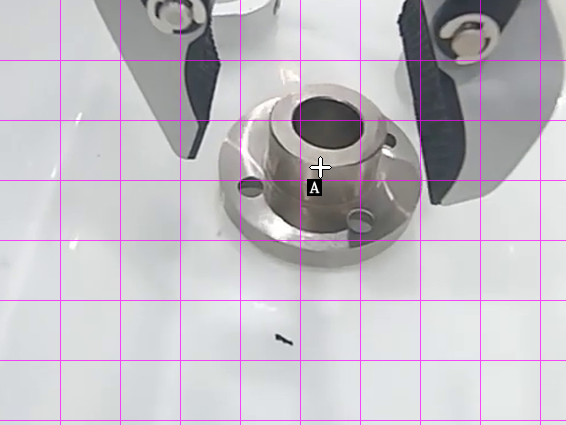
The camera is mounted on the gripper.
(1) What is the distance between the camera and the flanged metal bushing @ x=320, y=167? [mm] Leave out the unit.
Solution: 129
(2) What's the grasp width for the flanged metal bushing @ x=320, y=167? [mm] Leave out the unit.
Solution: 53
